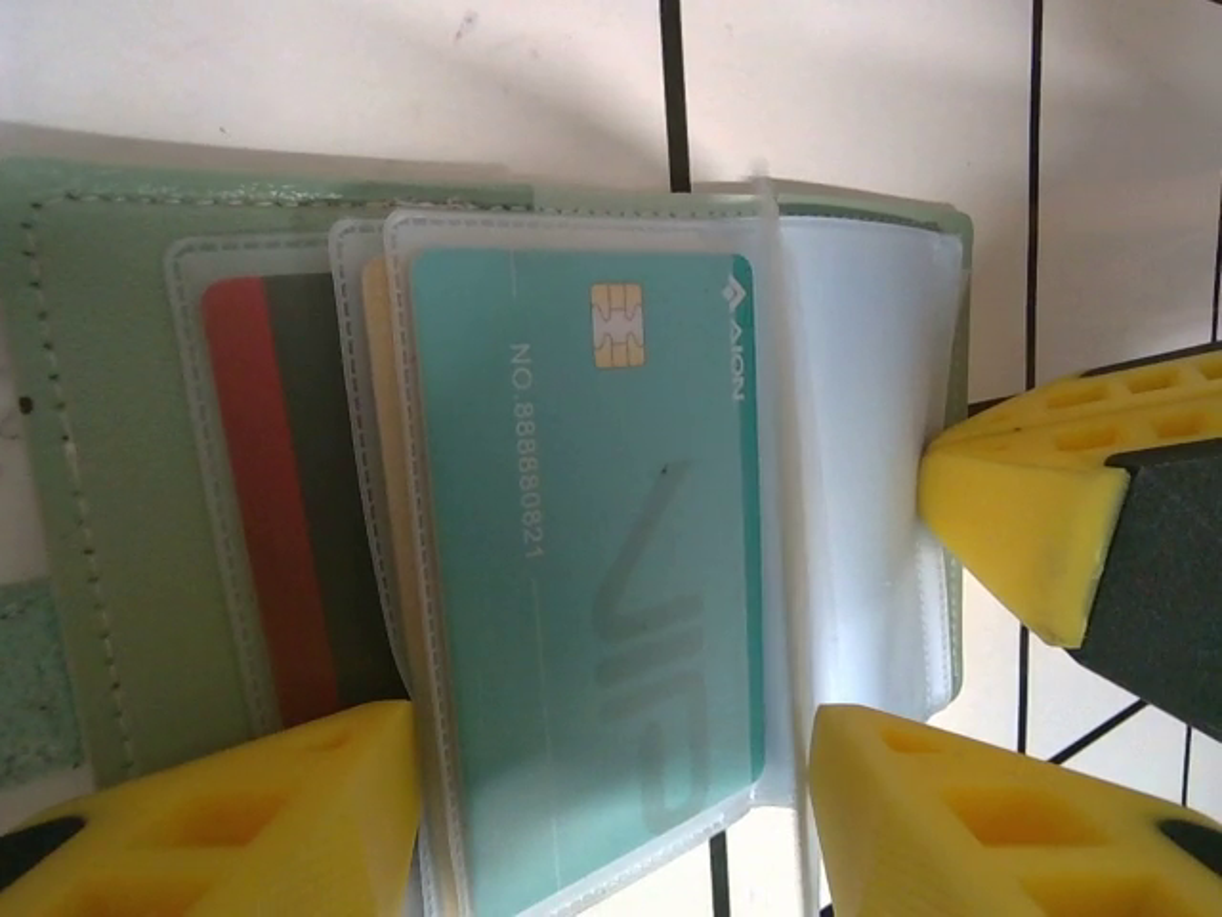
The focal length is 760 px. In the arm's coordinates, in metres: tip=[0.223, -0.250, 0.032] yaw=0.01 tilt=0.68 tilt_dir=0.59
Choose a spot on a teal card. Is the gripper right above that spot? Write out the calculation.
Teal card: pixel (587, 377)
Where the gripper would land: (565, 702)
Error right in the image ≈ 0.003 m
Error up in the image ≈ 0.045 m
Image right, in the arm's axes = (cos(yaw), sin(yaw)) = (cos(0.01), sin(0.01)) = (1.000, 0.010)
Image up, in the arm's axes = (-sin(yaw), cos(yaw)) = (-0.010, 1.000)
Move = error right × image right + error up × image up = 0.003 × (1.000, 0.010) + 0.045 × (-0.010, 1.000) = (0.003, 0.045) m
Target = tip + move = (0.223, -0.250) + (0.003, 0.045) = (0.226, -0.205) m
Distance to move = √(0.003² + 0.045²) = 0.045 m
Lined up (within 0.02 m)? 0.045 ≥ 0.02, so no
